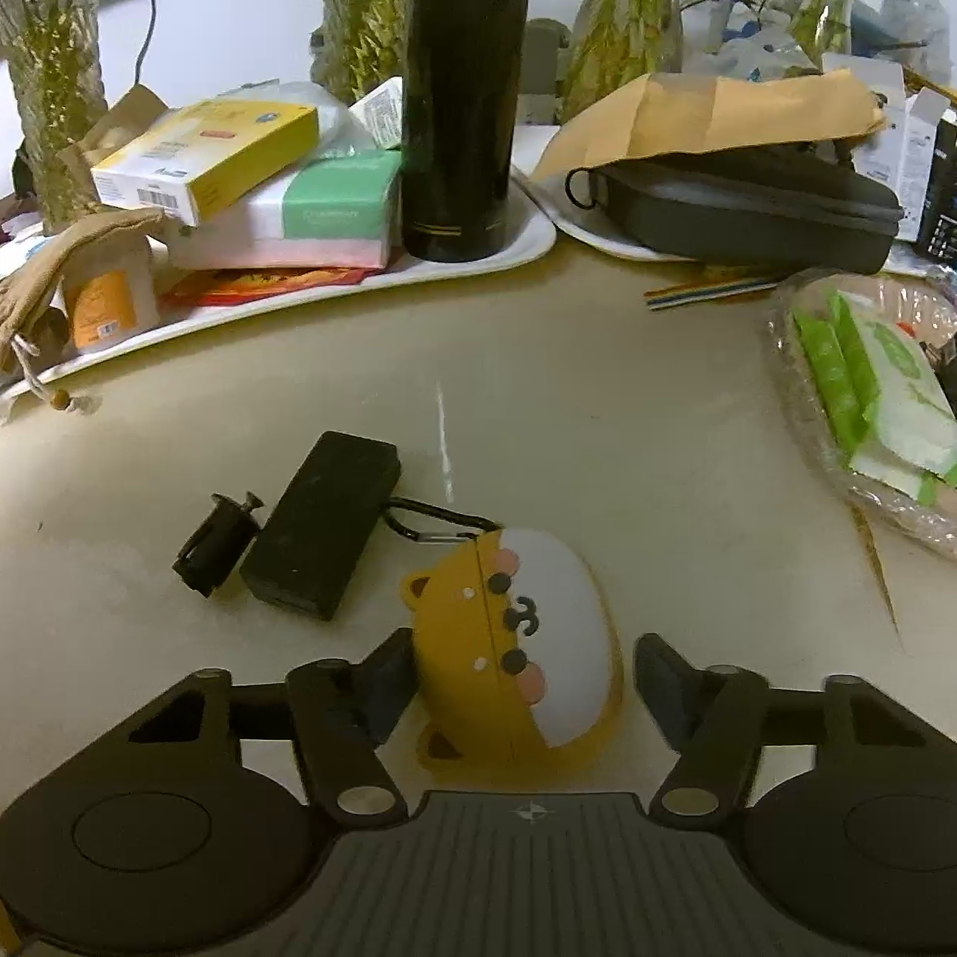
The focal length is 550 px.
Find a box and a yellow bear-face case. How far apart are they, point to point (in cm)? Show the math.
Box: pixel (212, 151), depth ~ 20.3 cm
Yellow bear-face case: pixel (519, 666), depth ~ 11.2 cm
Offset in the image plane ~ 27.1 cm
Depth offset = 20.3 - 11.2 = 9.1 cm
Total distance = sqrt(offset in the image plane**2 + depth offset**2) = sqrt(27.1**2 + 9.1**2) = 28.6 cm
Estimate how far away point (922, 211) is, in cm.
37.3
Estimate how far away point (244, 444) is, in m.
0.212
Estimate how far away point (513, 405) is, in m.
0.237
